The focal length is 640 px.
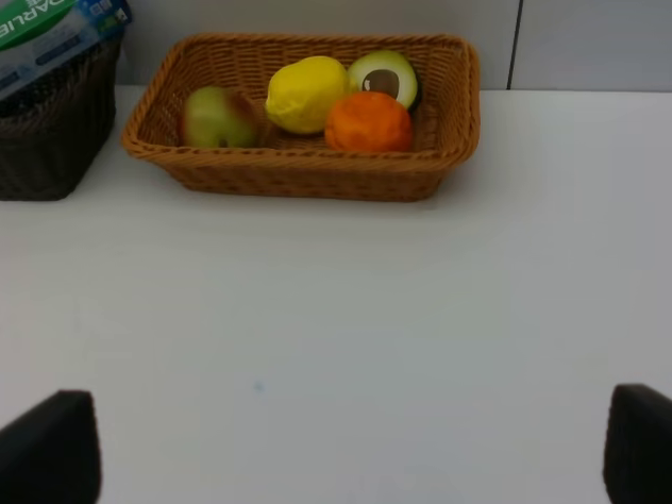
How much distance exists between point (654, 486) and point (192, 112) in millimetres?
487

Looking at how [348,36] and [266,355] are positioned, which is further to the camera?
[348,36]

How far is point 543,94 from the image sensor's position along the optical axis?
2.150 feet

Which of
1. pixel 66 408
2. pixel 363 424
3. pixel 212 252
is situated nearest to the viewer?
pixel 66 408

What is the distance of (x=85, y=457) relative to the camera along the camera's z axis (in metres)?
0.111

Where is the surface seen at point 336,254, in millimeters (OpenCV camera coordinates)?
(0, 2, 517)

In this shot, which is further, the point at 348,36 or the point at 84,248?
the point at 348,36

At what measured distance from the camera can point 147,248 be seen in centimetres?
53.6

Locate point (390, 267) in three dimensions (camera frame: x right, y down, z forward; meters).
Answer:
(0.043, 0.012, 0.504)

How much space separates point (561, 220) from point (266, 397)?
27.9cm

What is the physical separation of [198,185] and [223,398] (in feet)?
0.701

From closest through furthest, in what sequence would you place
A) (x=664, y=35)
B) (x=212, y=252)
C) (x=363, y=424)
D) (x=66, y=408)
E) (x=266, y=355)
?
(x=66, y=408) < (x=363, y=424) < (x=266, y=355) < (x=212, y=252) < (x=664, y=35)

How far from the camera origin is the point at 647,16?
0.588 meters

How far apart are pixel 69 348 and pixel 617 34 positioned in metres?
0.547

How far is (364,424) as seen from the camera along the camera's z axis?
40.9 cm

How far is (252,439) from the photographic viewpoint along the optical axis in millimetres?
407

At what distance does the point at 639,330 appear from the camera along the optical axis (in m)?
0.447

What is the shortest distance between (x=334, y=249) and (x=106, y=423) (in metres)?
0.212

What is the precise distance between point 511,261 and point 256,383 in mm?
217

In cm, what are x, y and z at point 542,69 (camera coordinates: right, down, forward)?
(20.4, -18.0, 64.1)

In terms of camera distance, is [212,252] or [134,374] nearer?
[134,374]

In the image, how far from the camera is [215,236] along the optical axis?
1.771ft

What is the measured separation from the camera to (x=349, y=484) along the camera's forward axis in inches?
15.07
